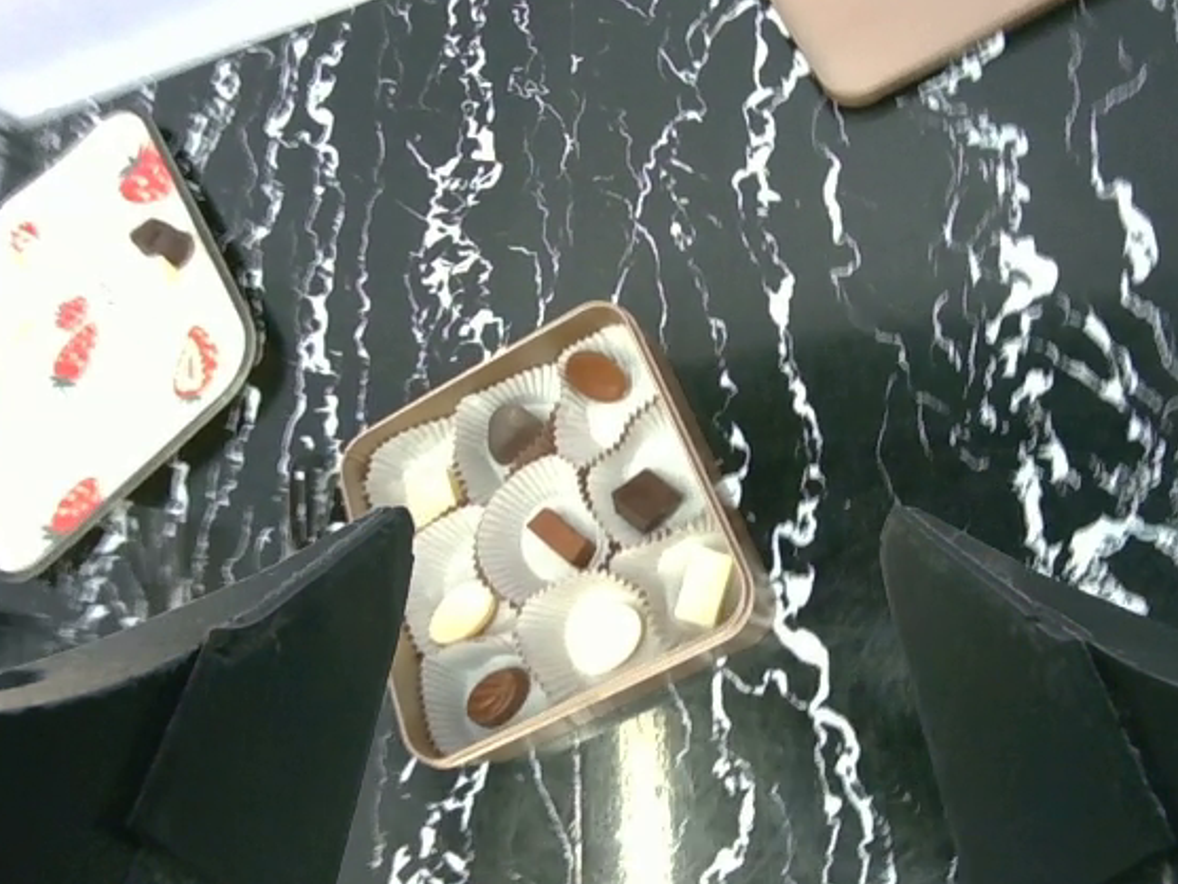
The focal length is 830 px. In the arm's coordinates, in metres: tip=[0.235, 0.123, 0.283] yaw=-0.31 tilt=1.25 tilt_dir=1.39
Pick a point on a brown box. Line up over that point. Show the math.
Brown box: at (751, 618)
Spot straight below the gripper: (854, 649)
Gap right in the picture ~ -0.039 m
Gap up in the picture ~ 0.012 m
Picture right, in the arm's axes = (cos(yaw), sin(yaw)) = (cos(-0.31), sin(-0.31)) = (0.952, -0.305)
Picture up, in the arm's axes = (-sin(yaw), cos(yaw)) = (0.305, 0.952)
Move = gap right * picture right + gap up * picture up = -0.039 * (0.952, -0.305) + 0.012 * (0.305, 0.952) = (-0.033, 0.023) m
Target = tip + move = (0.235, 0.123) + (-0.033, 0.023) = (0.202, 0.146) m
Length of the move = sqrt((-0.033)**2 + 0.023**2) = 0.040 m
Lined up before the move (within 0.02 m)? 0.040 >= 0.02, so no
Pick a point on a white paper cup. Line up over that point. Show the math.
White paper cup: at (459, 667)
Spot straight below the gripper: (854, 649)
Gap right in the picture ~ -0.202 m
Gap up in the picture ~ -0.005 m
Picture right, in the arm's axes = (cos(yaw), sin(yaw)) = (cos(-0.31), sin(-0.31)) = (0.952, -0.305)
Picture up, in the arm's axes = (-sin(yaw), cos(yaw)) = (0.305, 0.952)
Move = gap right * picture right + gap up * picture up = -0.202 * (0.952, -0.305) + (-0.005) * (0.305, 0.952) = (-0.194, 0.057) m
Target = tip + move = (0.235, 0.123) + (-0.194, 0.057) = (0.041, 0.180) m
Length of the move = sqrt((-0.194)**2 + 0.057**2) = 0.202 m
Lined up before the move (within 0.02 m)? 0.202 >= 0.02, so no
